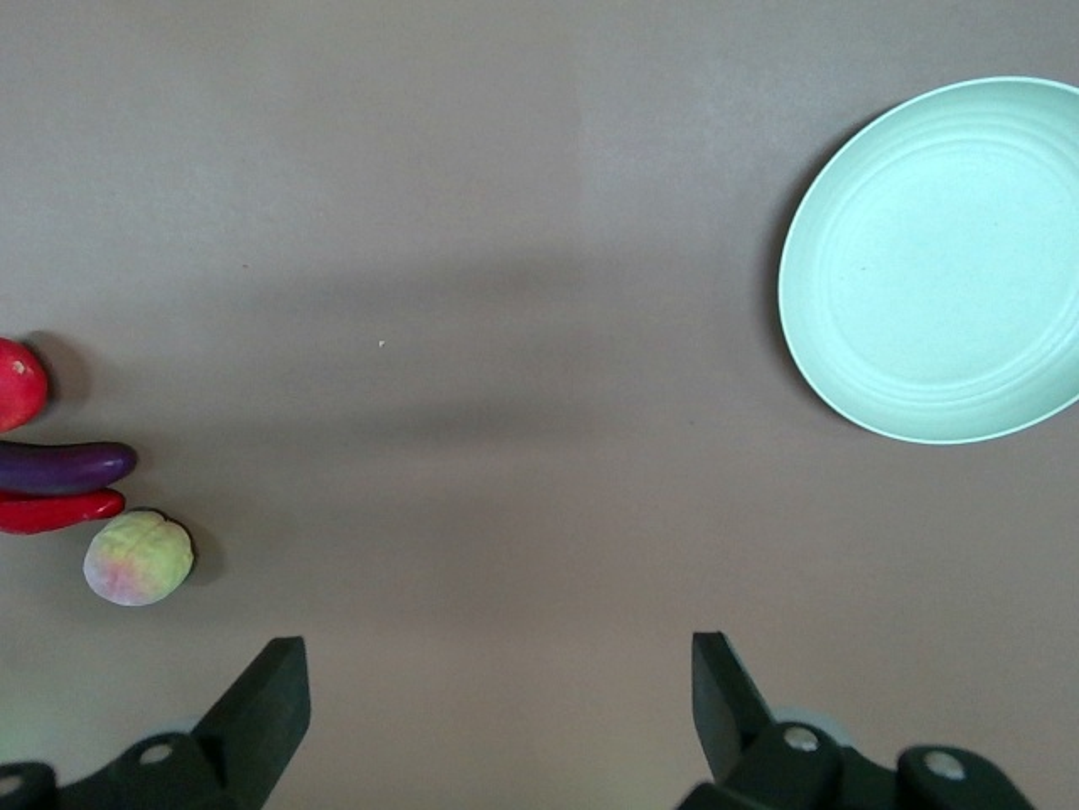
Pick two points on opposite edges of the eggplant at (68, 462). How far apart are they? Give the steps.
True span ≈ 4.1 cm
Edges: (68, 444), (68, 493)
Apparent span = 493 − 444 = 49 px
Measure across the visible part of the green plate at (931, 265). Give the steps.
True span ≈ 22.0 cm
Edges: (928, 93), (928, 441)
Apparent span = 441 − 93 = 348 px
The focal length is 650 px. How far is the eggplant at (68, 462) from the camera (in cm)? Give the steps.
Distance from the camera = focal length × true span ÷ apparent span = 650 × 4.1 ÷ 49 = 54.4 cm
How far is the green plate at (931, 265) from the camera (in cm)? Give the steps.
Distance from the camera = focal length × true span ÷ apparent span = 650 × 22.0 ÷ 348 = 41.1 cm
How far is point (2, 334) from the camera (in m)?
0.54
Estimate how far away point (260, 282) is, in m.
0.50
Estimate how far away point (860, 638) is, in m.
0.52
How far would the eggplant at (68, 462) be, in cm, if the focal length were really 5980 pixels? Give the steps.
Distance from the camera = focal length × true span ÷ apparent span = 5980 × 4.1 ÷ 49 = 500.4 cm
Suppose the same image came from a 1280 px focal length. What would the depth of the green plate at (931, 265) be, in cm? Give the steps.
Distance from the camera = focal length × true span ÷ apparent span = 1280 × 22.0 ÷ 348 = 80.9 cm
